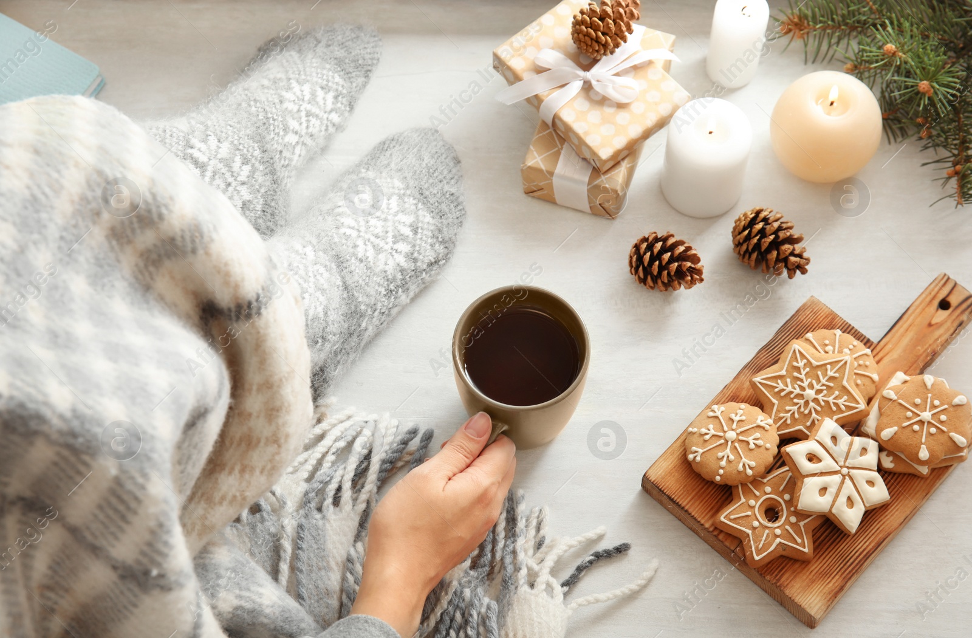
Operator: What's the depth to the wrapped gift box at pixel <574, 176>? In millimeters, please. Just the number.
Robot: 763
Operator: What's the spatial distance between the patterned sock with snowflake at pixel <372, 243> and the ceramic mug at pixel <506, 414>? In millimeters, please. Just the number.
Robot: 197
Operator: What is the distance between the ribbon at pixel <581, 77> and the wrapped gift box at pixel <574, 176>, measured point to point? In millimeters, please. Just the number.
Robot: 72
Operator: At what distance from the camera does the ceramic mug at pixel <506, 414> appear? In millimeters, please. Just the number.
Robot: 641
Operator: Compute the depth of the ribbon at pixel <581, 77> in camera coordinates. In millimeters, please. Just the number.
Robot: 758
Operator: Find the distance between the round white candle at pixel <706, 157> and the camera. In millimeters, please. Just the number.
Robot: 737
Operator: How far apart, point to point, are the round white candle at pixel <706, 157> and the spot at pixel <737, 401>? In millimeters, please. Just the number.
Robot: 173
